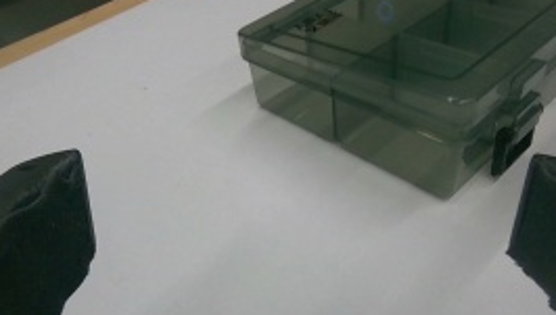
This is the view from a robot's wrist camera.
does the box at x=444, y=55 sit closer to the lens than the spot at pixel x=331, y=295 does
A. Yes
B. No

B

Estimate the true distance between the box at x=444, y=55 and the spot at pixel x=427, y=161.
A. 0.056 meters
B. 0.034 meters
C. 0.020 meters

A

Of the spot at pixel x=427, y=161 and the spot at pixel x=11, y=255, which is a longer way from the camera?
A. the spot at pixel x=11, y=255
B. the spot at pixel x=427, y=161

B

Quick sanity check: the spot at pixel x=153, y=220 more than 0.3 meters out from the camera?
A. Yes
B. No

B

